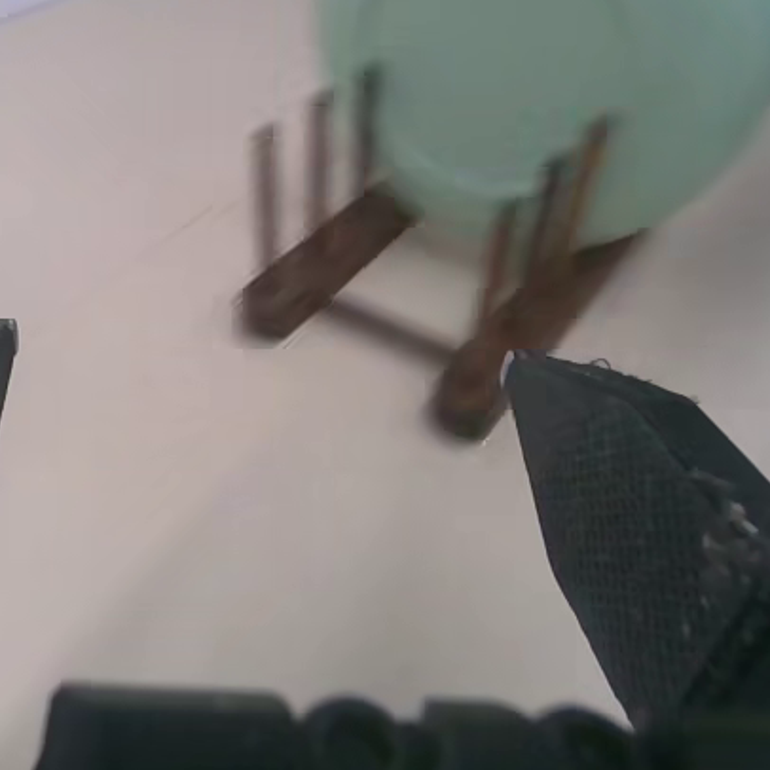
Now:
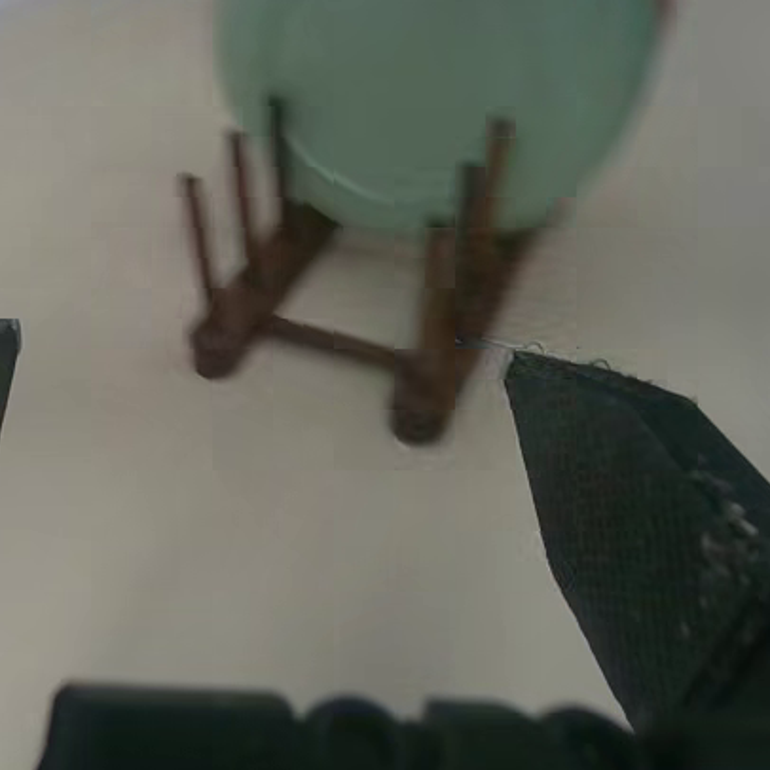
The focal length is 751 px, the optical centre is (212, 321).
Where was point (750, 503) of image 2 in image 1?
on the gripper
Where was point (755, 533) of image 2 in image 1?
on the gripper
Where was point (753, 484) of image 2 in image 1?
on the gripper
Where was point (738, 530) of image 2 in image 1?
on the gripper
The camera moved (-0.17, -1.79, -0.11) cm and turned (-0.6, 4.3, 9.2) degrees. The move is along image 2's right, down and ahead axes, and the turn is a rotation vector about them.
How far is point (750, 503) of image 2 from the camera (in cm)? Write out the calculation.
Same point in image 1: it moves with the camera, so can't triangulate
Estimated depth ~ 6.5 cm
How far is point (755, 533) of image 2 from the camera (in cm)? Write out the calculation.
Same point in image 1: it moves with the camera, so can't triangulate
Estimated depth ~ 6.2 cm
